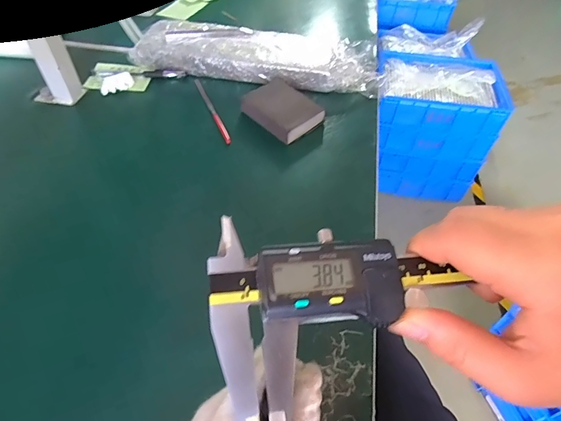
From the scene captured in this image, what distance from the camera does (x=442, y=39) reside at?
139.5 centimetres

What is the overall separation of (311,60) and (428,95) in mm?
745

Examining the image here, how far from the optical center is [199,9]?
2.458 ft

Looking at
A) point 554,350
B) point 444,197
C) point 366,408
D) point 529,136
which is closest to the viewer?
point 554,350

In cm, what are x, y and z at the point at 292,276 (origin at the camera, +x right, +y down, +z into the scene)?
(0.5, 2.7, 15.7)

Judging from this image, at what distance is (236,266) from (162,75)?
1.675 ft

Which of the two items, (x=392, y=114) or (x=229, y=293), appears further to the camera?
(x=392, y=114)

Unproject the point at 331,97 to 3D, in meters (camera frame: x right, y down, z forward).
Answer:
(0.074, -0.164, 0.564)

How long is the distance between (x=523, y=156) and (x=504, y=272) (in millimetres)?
2096

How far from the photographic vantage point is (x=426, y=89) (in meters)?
1.186

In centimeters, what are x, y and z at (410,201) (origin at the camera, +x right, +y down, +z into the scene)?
(38.5, -2.6, 115.1)

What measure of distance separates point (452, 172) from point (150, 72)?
103.7cm

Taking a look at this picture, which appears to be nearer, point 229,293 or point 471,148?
point 229,293

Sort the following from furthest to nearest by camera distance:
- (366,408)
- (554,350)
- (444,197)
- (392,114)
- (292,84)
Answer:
(444,197) > (392,114) > (292,84) > (366,408) > (554,350)

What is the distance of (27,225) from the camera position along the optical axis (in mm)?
619

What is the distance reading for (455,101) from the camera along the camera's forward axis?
3.743ft

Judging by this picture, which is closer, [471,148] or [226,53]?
[226,53]

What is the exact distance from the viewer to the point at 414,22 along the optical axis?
4.955ft

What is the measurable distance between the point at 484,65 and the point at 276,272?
1371 mm

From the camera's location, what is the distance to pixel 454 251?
15.9 cm

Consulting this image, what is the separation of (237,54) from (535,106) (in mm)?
1884

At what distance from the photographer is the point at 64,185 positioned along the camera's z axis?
67.7 cm

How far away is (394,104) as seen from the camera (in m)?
1.138
